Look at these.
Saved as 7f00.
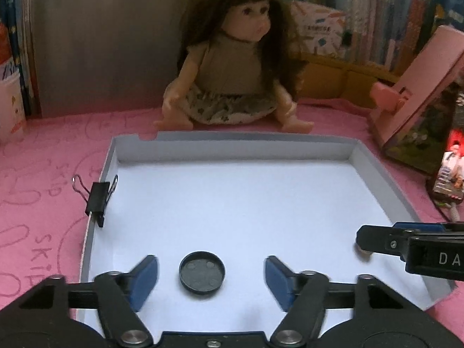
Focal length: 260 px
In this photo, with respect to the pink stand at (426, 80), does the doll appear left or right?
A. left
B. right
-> A
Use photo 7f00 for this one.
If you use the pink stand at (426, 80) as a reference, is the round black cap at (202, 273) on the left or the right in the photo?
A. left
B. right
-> A
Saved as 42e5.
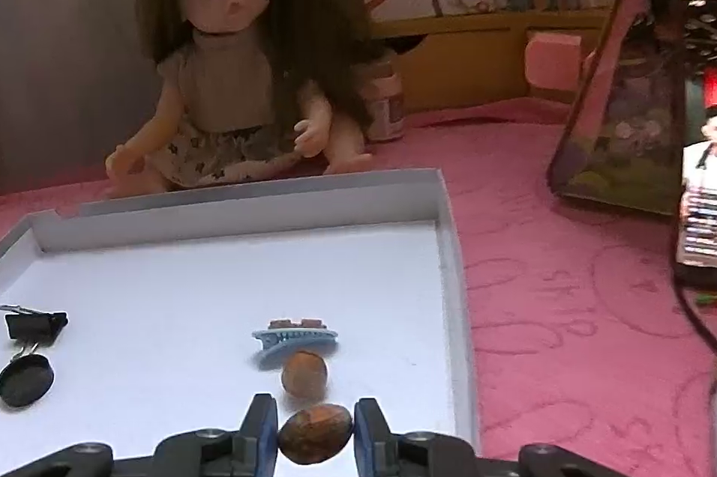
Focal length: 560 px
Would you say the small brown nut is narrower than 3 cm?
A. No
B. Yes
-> B
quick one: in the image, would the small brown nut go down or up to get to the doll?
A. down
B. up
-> B
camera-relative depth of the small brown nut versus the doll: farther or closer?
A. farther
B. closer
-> B
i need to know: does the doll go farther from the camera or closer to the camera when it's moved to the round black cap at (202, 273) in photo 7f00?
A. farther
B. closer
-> B
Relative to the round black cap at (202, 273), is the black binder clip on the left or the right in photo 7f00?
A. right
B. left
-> B
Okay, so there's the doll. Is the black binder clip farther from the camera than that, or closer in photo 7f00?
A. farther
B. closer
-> B
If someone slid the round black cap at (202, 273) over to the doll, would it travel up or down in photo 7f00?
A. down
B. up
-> B
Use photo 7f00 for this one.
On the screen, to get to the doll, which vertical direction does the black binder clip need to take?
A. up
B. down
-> A
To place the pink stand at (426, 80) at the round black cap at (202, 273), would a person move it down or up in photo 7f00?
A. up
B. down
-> B
